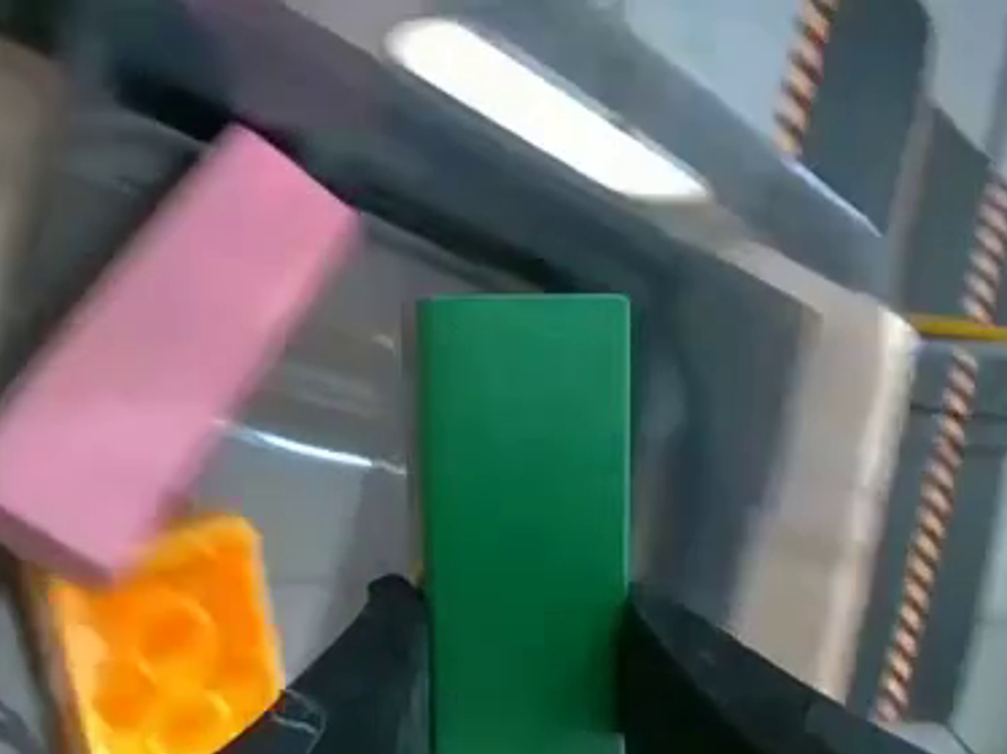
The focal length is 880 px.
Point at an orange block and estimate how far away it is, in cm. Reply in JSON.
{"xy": [168, 636], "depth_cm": 14.0}
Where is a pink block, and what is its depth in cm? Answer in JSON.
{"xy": [109, 426], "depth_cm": 12.3}
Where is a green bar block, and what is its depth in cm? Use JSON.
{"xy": [526, 354], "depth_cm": 9.4}
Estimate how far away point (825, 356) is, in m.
0.299
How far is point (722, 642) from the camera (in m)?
0.087
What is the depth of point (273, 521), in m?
0.170
